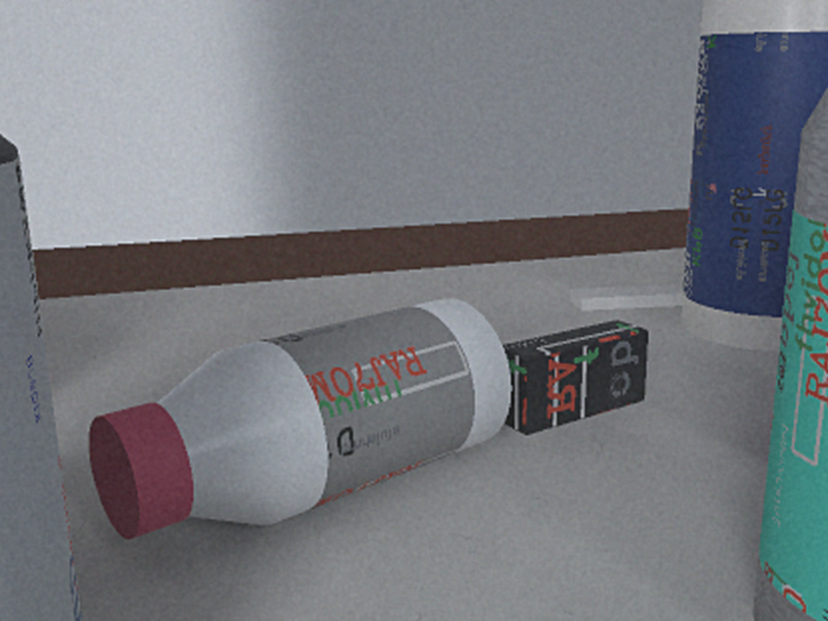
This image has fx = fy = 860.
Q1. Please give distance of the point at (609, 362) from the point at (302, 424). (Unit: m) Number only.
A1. 0.126

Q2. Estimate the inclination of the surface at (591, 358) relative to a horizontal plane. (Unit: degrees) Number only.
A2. 90

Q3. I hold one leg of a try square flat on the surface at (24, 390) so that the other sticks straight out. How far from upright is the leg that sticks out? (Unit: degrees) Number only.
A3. 90

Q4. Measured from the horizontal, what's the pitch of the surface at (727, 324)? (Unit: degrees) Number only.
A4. 90

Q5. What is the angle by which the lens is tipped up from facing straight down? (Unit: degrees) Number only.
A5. 74

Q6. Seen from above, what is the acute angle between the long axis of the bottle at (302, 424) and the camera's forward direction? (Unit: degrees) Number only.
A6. 51

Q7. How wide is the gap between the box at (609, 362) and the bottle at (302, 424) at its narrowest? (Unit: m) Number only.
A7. 0.018

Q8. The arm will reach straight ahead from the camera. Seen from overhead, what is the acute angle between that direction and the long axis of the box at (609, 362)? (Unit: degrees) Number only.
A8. 59

